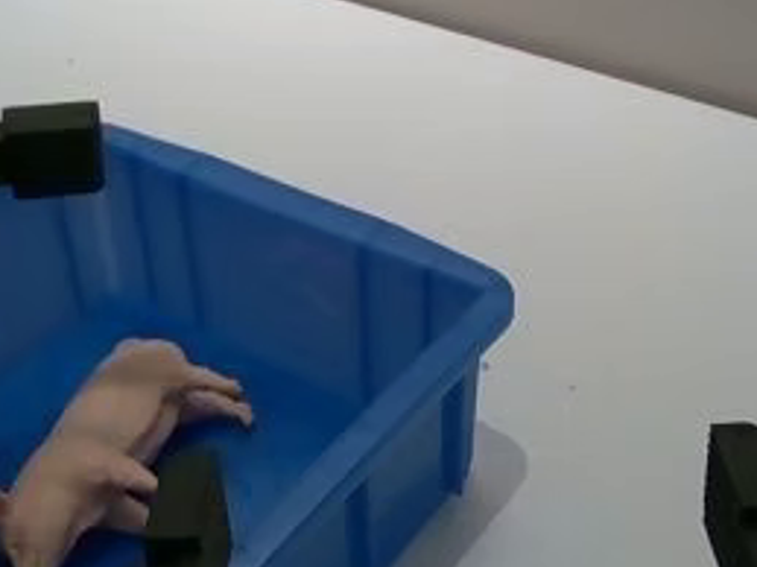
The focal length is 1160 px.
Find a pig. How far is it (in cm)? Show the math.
Location: (92, 480)
Edges: (7, 556), (200, 368)
Size in pixels = sqrt((200 - 7)**2 + (556 - 368)**2) = 269 px
Physical size ~ 8.3 cm
Depth = focal length * physical size / size in pixels = 1160 * 8.3 / 269 = 35.8 cm
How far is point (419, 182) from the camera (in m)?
0.516
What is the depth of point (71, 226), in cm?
40.9
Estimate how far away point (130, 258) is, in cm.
42.2
